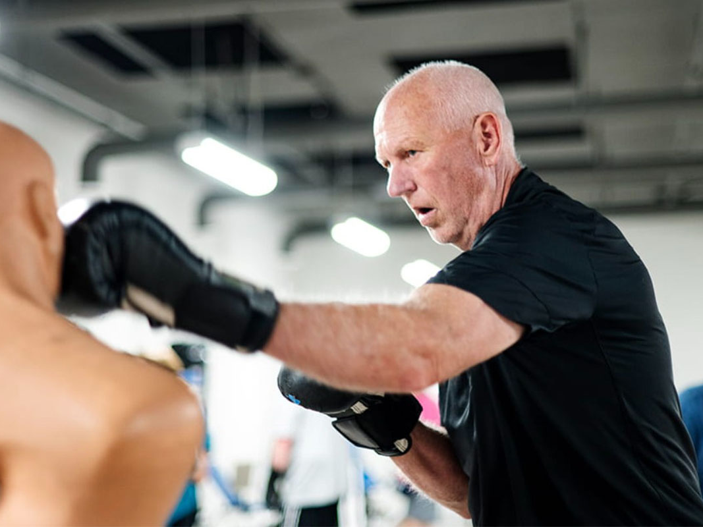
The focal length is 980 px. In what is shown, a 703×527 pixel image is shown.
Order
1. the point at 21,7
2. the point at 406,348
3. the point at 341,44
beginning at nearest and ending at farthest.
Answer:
the point at 406,348, the point at 21,7, the point at 341,44

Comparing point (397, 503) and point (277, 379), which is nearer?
point (277, 379)

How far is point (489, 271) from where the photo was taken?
153 cm

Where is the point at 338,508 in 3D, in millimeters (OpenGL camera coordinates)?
(-78, -1457, -5836)

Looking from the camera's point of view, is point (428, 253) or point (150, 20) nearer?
point (150, 20)

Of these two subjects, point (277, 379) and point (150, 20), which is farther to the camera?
point (150, 20)

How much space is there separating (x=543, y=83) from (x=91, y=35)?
13.4 ft

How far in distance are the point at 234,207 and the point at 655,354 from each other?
11.5 metres

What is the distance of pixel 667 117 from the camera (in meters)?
9.02

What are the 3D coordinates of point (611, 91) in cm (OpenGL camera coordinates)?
(254, 168, -955)

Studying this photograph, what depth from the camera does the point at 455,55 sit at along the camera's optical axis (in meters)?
8.42

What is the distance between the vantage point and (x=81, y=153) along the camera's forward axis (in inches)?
391

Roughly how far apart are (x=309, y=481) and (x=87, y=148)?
5.51 m

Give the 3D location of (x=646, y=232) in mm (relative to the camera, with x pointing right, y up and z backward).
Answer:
(4189, 444, -13890)

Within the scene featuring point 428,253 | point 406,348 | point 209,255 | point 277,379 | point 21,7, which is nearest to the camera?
point 406,348

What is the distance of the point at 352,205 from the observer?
1373 cm

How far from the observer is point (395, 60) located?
8537 mm

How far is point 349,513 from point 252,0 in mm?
3623

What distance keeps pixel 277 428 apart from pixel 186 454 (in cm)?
479

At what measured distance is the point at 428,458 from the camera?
2087 millimetres

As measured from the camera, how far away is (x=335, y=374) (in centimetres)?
138

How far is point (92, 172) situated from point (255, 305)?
344 inches

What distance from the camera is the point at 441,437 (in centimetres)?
213
